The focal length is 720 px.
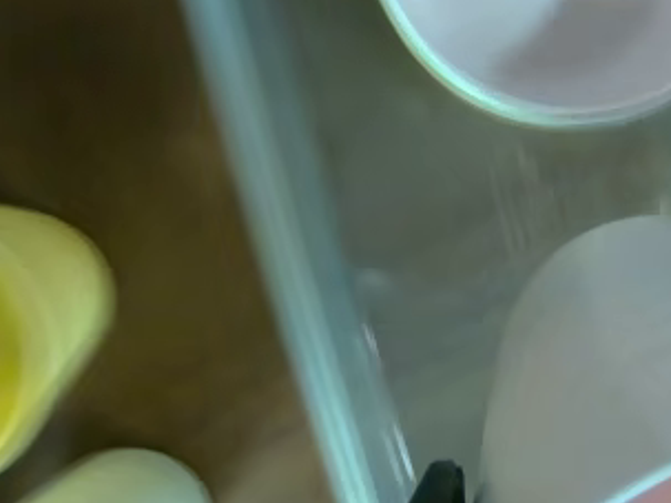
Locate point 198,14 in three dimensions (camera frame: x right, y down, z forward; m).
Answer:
(-0.045, -0.081, 0.260)

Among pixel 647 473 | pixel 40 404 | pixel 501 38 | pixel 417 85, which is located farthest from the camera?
pixel 417 85

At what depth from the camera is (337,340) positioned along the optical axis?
0.28m

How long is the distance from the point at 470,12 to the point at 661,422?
18.8cm

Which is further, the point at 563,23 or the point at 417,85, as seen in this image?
the point at 417,85

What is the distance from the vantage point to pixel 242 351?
0.28 metres

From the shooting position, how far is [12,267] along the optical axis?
0.20 metres

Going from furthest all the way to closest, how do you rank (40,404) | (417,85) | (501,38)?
(417,85) → (501,38) → (40,404)

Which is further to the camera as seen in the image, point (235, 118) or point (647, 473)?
point (235, 118)

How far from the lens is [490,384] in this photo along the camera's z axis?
0.901 feet

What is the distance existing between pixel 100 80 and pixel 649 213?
20.3 centimetres

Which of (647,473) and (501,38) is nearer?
(647,473)

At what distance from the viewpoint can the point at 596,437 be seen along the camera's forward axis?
0.08 metres

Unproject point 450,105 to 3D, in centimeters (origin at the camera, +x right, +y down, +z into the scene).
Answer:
(4.2, -5.3, 26.0)

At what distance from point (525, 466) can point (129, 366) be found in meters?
0.22

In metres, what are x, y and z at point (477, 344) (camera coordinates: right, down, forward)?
(0.055, 0.036, 0.273)

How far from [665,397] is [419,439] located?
0.697ft

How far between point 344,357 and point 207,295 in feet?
0.18

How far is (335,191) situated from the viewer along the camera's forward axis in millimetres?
266

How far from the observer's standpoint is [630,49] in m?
0.20

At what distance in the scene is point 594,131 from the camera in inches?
10.18

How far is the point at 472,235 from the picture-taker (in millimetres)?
267

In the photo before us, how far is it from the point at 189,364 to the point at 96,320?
3.6 cm
